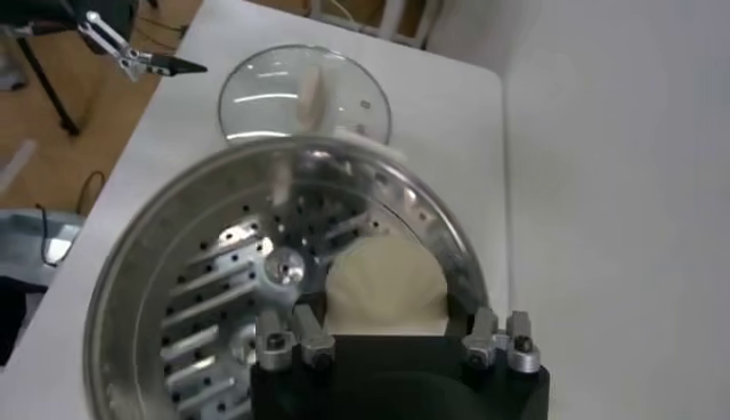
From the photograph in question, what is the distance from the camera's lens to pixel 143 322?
30.8cm

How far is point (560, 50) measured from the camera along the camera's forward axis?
574 mm

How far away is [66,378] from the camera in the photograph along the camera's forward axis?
0.413m

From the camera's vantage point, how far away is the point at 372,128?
2.099ft

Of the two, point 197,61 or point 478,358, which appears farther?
point 197,61

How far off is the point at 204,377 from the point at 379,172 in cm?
23.4

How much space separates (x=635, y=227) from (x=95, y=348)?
18.11 inches

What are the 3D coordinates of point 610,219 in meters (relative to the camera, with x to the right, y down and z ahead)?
(0.256, 0.006, 0.398)

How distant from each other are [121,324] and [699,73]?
52.0 cm

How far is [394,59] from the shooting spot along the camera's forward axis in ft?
2.389

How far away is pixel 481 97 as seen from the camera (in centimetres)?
72.5

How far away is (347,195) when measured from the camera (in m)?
0.401

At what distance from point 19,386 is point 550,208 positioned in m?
0.658

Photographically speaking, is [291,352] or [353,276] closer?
[291,352]

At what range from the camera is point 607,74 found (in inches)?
17.81

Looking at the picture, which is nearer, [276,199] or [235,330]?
[235,330]

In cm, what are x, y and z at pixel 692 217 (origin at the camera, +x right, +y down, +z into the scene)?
(26.6, 0.2, 30.8)

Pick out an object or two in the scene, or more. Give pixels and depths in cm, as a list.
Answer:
- steel basket [205,285]: 34.1 cm
- held bun [383,285]: 23.0 cm
